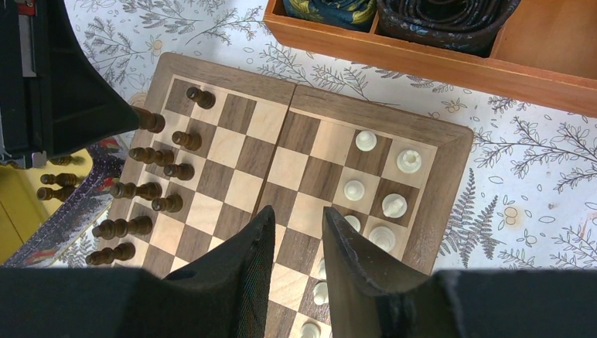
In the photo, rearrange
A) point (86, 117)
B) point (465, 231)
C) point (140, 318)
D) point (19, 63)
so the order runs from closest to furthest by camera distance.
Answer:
point (140, 318), point (19, 63), point (86, 117), point (465, 231)

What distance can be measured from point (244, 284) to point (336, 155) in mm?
203

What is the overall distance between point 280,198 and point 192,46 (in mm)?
187

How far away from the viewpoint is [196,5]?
34.4cm

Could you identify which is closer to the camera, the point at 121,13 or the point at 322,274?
the point at 322,274

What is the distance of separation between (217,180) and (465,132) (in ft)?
0.664

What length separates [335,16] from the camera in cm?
24.1

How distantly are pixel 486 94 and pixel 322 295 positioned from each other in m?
0.204

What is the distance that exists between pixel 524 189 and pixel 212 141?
10.08 inches

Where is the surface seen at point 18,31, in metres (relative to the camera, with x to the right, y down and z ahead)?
(-0.126, -0.062, 0.150)

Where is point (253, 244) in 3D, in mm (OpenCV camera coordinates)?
(-13, 22, 96)

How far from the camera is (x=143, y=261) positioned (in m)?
0.306

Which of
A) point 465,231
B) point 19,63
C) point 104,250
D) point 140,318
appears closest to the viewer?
point 140,318

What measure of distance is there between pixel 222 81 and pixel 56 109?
13.5 centimetres

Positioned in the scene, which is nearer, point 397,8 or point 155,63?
point 397,8

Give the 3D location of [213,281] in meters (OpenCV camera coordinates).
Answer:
(-0.017, 0.022, 0.066)

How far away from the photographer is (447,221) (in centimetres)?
24.2

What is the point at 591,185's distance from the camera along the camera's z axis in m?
0.240

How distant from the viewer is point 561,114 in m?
0.249

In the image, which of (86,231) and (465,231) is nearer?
(465,231)

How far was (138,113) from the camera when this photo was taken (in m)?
0.257

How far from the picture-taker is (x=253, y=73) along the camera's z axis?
0.292 meters

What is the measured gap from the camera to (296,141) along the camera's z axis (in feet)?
0.904
